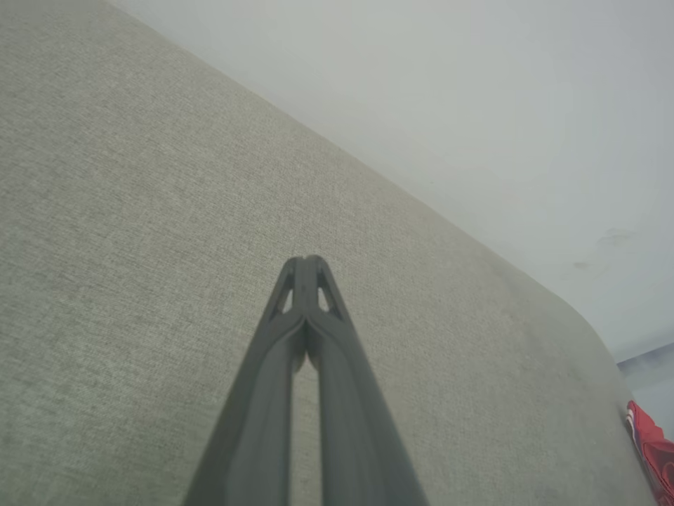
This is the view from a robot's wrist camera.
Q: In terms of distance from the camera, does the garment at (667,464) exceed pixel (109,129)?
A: Yes
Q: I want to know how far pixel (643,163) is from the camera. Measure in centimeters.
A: I'd say 64.4 centimeters.
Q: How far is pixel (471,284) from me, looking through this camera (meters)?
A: Somewhere near 0.405 meters.
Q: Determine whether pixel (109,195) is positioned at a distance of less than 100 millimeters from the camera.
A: No
